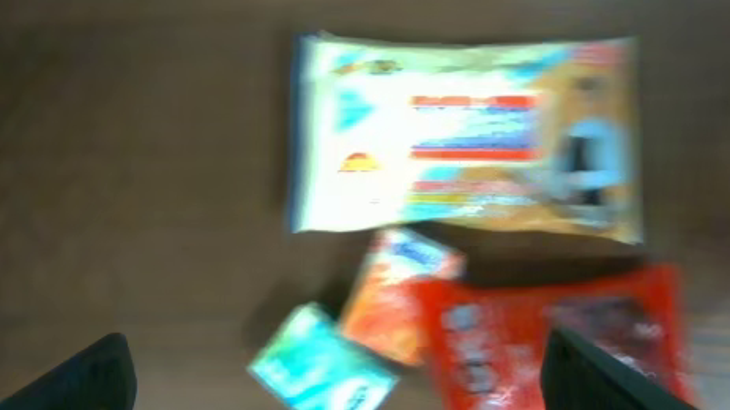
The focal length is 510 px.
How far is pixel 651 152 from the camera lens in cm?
35.2

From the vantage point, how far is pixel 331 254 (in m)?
0.358

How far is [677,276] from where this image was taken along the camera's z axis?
1.117 ft

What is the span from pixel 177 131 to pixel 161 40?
0.256ft

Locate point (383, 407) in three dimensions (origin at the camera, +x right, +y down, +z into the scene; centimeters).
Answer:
(1.2, 13.2, 34.3)

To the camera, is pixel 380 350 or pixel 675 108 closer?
pixel 380 350

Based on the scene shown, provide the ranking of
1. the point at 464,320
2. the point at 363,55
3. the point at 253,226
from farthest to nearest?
the point at 253,226 > the point at 363,55 > the point at 464,320

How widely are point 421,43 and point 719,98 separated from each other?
0.677ft

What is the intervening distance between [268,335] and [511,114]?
0.218m

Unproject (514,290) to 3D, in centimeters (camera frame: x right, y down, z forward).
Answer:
(9.4, 5.4, 33.2)

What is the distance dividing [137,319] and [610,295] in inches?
12.38

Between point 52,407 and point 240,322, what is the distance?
296mm

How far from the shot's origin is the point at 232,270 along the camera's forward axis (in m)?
0.362

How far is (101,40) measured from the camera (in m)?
0.395

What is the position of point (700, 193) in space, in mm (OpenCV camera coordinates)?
(222, -8, 346)

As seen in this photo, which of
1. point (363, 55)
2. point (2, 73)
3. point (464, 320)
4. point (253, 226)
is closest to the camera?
point (464, 320)

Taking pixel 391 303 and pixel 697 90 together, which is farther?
pixel 697 90

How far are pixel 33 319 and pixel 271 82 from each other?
24.7cm

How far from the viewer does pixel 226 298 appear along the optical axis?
14.16 inches

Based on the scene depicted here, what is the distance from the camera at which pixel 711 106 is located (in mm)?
353

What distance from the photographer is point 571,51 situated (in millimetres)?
335

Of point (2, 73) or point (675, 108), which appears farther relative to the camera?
point (2, 73)

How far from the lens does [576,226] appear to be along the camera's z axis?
0.330m
